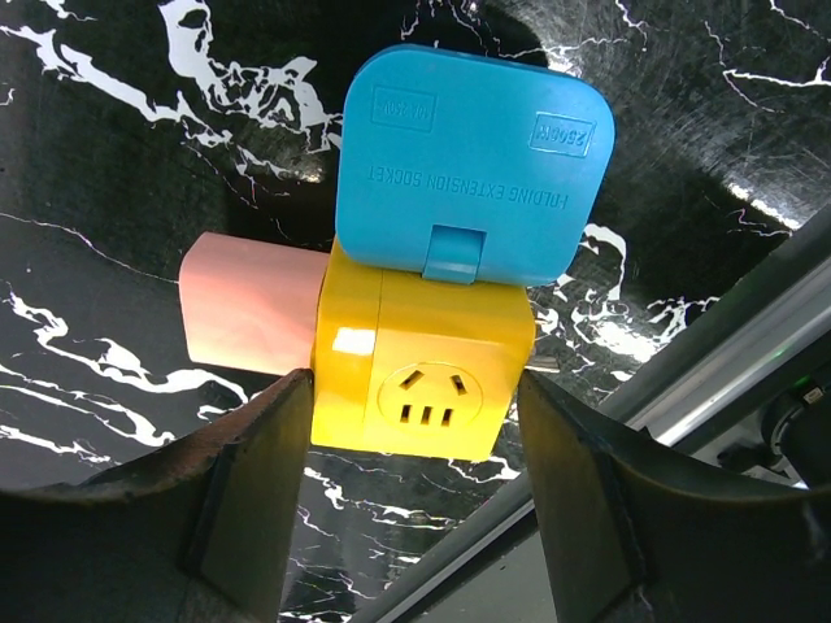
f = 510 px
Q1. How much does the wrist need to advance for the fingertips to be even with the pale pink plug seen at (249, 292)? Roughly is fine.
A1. 2 centimetres

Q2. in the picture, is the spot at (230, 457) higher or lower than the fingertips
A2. lower

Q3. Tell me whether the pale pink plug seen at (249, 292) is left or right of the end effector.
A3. left

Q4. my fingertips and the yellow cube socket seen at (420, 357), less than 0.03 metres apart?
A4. yep

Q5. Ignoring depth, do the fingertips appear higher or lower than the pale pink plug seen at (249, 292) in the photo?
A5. lower

